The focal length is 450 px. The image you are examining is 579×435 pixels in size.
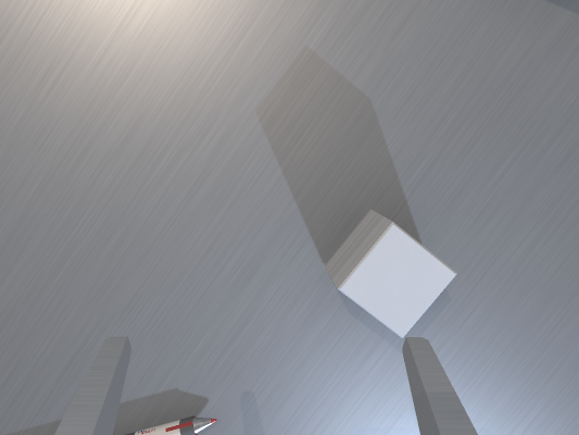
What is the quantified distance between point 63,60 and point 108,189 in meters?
0.057

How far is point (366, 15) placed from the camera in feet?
0.620

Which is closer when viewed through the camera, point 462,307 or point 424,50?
point 424,50

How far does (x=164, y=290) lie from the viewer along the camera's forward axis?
202 millimetres

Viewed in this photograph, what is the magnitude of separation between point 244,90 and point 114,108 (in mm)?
56

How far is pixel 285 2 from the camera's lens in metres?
0.185

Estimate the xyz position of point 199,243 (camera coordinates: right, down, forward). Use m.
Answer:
(-0.041, 0.011, 0.199)

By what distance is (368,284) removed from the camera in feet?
0.571

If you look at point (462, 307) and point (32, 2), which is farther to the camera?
point (462, 307)

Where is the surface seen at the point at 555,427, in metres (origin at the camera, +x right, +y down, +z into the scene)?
(0.130, 0.103, 0.230)

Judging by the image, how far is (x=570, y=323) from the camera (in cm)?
22.1

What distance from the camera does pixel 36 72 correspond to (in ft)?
0.595

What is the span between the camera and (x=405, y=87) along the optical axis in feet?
0.641

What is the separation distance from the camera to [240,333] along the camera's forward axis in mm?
208

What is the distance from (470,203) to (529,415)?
11.0 centimetres

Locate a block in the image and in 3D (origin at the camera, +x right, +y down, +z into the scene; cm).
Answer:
(388, 273), at (3.8, 2.1, 17.4)

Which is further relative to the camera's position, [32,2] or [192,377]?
[192,377]

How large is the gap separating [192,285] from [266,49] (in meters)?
0.109
